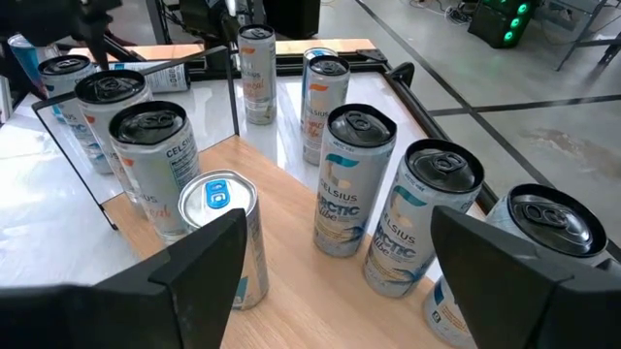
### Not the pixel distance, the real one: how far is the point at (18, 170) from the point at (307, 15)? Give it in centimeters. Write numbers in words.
two hundred fifty-nine centimetres

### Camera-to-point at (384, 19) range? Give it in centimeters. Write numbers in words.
three hundred forty-three centimetres

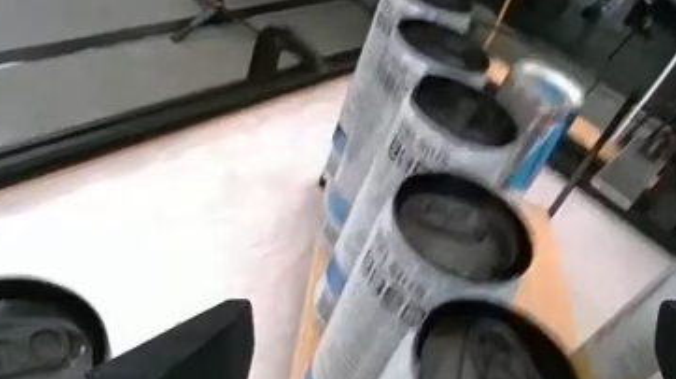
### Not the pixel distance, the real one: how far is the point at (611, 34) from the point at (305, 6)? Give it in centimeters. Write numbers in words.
one hundred seventy-one centimetres

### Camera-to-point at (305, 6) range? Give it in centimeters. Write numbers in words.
two hundred seventy-six centimetres

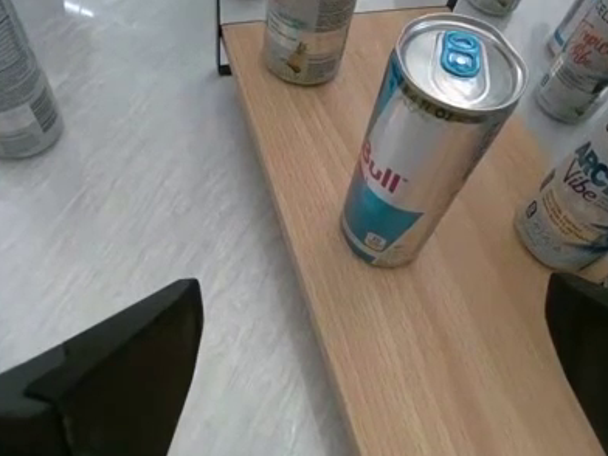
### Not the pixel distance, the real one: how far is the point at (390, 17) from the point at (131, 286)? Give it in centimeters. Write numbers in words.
twenty-eight centimetres

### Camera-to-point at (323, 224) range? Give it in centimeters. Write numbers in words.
thirty centimetres

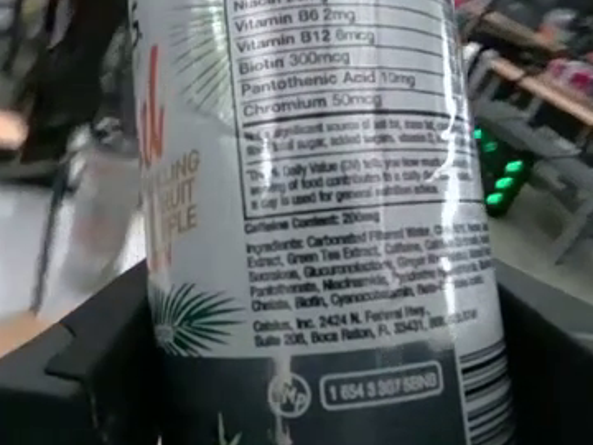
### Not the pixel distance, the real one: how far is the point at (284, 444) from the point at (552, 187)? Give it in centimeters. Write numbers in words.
three hundred seventy-five centimetres

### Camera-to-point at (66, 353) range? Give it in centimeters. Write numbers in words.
six centimetres

